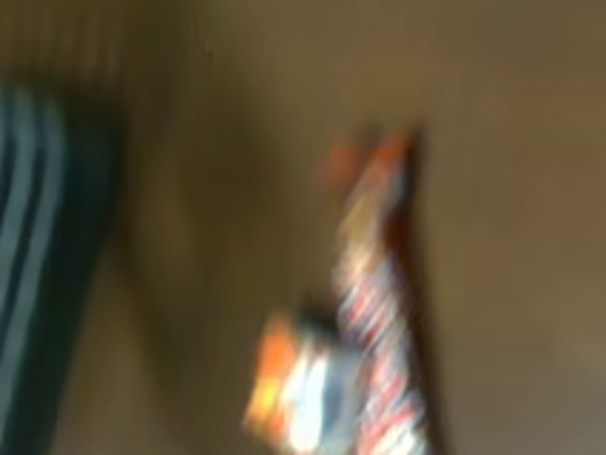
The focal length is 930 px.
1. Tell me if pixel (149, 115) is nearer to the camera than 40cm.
no
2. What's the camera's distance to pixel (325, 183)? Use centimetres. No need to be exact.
Pixel (325, 183) sits about 53cm away.
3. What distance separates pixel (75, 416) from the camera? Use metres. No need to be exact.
Roughly 0.69m from the viewpoint.
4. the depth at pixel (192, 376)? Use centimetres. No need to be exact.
It's roughly 60cm from the lens.
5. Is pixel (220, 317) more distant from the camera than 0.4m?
yes
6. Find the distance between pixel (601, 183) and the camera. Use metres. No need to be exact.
Its depth is about 0.40m.
